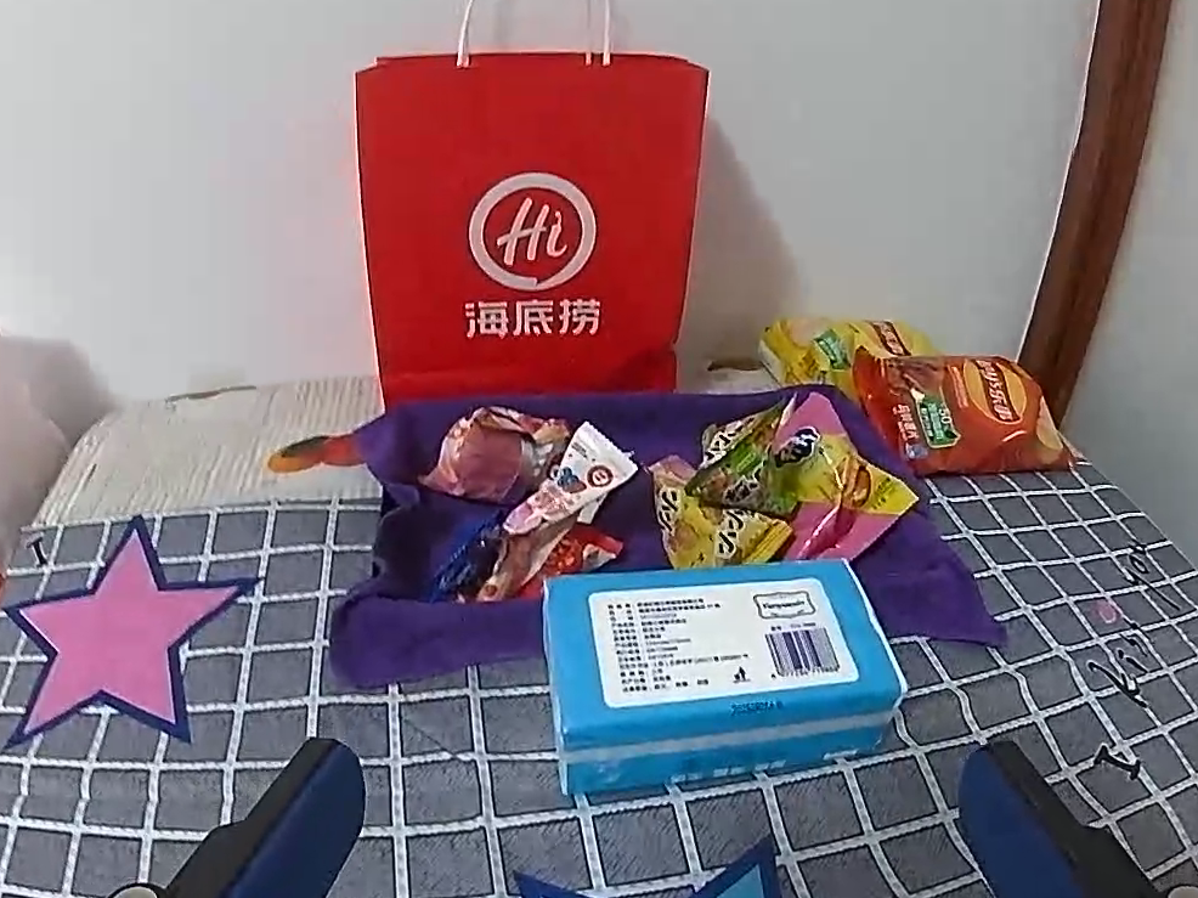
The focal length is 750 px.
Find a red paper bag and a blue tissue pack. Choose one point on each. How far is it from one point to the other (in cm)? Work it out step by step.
Red paper bag: at (529, 188), depth: about 44.2 cm
Blue tissue pack: at (684, 677), depth: about 31.5 cm
Offset across the image: about 30.1 cm
Depth offset = 44.2 - 31.5 = 12.7 cm
Straight-line distance = sqrt(offset across the image^2 + depth offset^2) = sqrt(30.1^2 + 12.7^2) = 32.7 cm
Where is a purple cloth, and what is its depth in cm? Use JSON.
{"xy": [386, 638], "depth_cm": 35.8}
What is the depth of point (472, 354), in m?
0.52
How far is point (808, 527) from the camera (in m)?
0.45
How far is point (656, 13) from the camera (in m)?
0.48
